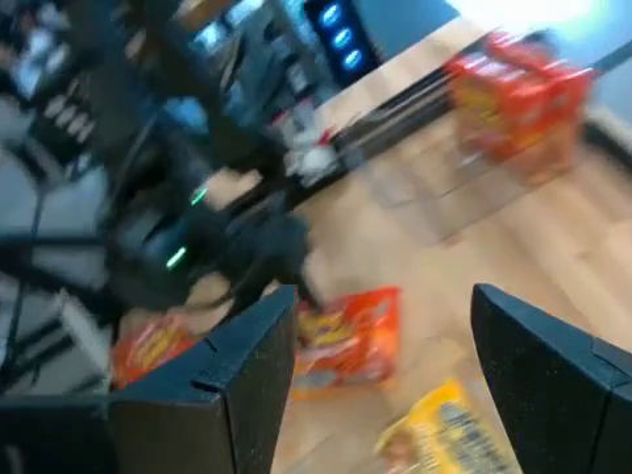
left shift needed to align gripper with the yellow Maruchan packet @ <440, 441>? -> No.
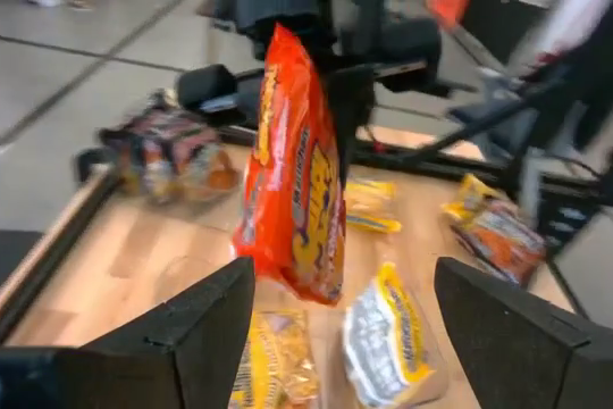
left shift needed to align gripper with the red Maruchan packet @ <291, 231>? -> Yes.
